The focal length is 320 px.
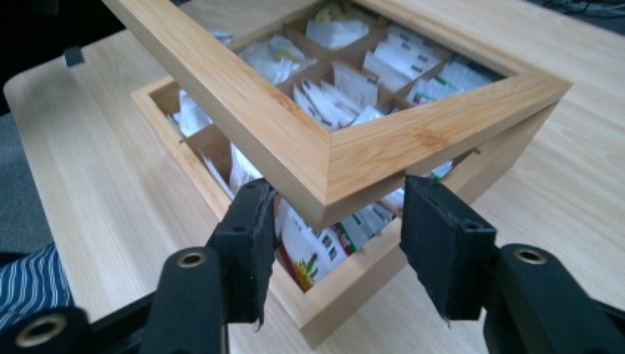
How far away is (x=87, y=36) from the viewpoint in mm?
521

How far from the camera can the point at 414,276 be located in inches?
9.05

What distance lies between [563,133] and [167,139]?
34.2 cm

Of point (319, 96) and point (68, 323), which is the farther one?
point (319, 96)

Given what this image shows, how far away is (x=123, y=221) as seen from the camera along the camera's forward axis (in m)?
0.275

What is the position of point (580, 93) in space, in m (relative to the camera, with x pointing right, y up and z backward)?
(0.271, 0.084, -0.322)

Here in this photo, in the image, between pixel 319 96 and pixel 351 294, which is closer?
pixel 351 294

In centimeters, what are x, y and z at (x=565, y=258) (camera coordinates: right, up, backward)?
(18.3, -5.9, -23.0)

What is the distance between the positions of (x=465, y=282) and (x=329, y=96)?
0.613 feet

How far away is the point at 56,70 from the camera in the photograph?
41.8 centimetres

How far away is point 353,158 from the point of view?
0.104 meters

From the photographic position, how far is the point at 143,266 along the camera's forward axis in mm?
250

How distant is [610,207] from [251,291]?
1.000 ft

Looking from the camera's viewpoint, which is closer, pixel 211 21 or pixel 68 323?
pixel 68 323

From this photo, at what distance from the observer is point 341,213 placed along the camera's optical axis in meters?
0.094

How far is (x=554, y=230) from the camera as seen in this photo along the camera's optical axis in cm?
24.2

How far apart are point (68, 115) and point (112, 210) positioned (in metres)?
0.162

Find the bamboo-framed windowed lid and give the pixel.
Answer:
(243, 96)
